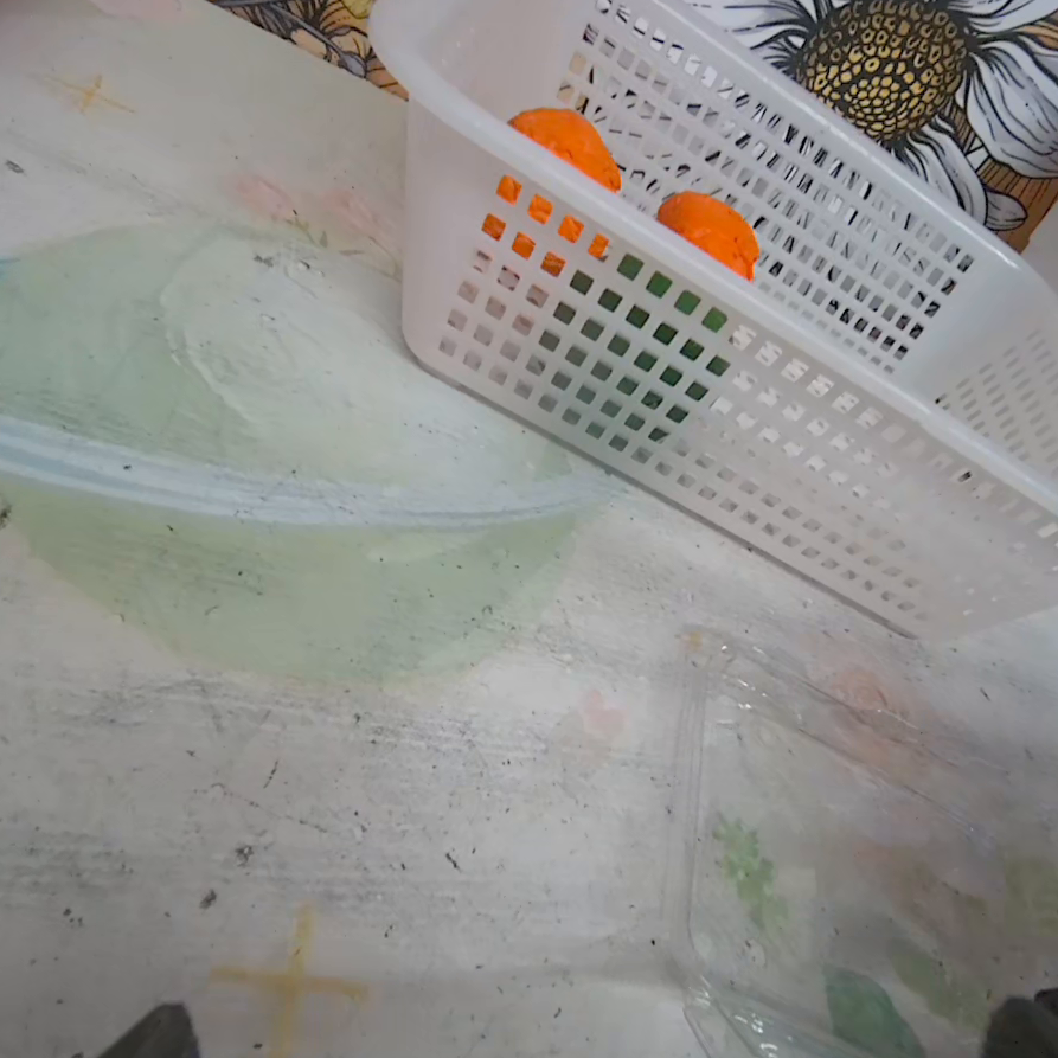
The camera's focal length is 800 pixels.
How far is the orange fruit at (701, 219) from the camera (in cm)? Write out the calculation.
Actual size ≈ 5.1 cm
Edges: (669, 198), (760, 258)
Size in the image = √((760 − 669)² + (258 − 198)²) = 109 px
Distance from the camera = focal length × actual size ÷ size in the image = 800 × 5.1 ÷ 109 = 37.4 cm
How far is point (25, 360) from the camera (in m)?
0.227
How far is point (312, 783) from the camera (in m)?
0.199
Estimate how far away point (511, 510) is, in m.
0.289
